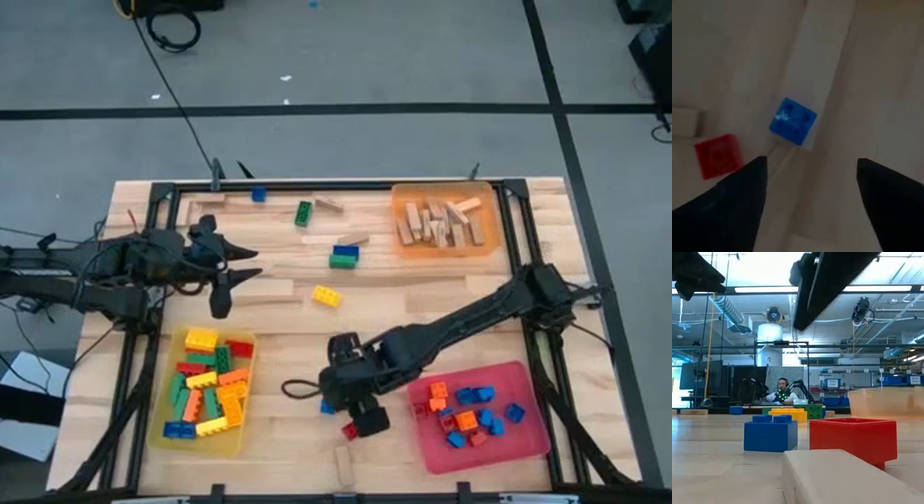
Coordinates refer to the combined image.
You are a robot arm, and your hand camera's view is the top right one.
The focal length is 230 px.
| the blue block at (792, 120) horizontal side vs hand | left |
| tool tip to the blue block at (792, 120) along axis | 88 millimeters |
